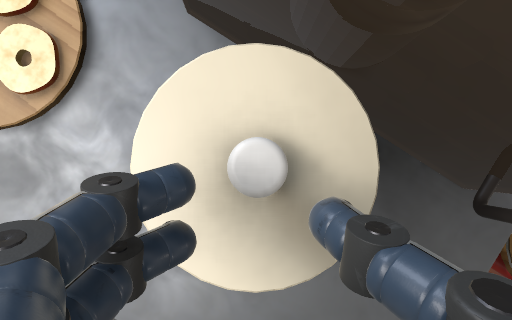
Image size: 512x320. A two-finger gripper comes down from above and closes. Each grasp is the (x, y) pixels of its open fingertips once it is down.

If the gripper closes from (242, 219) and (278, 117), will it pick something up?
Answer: Yes

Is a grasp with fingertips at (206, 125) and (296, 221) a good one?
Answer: Yes

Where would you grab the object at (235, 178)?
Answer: [[244, 215], [270, 119]]

